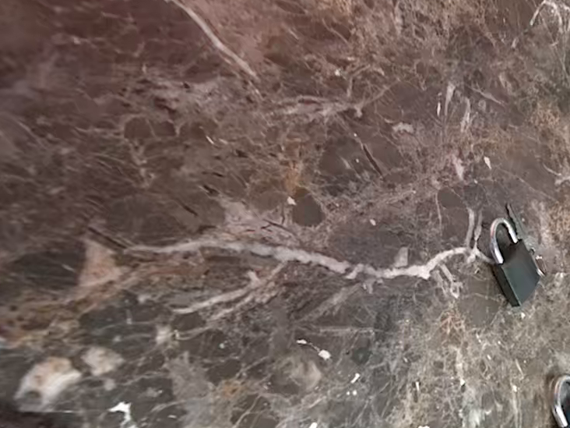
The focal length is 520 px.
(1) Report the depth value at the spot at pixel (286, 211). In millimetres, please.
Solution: 238 millimetres.
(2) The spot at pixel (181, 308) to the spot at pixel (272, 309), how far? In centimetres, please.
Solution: 3.6 centimetres.
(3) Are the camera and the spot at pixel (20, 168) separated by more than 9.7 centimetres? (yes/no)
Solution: Yes.
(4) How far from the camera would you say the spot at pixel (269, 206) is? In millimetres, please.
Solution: 234 millimetres.
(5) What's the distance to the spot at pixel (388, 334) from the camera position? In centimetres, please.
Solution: 25.3 centimetres.
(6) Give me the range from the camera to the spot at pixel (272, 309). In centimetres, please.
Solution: 22.5 centimetres.
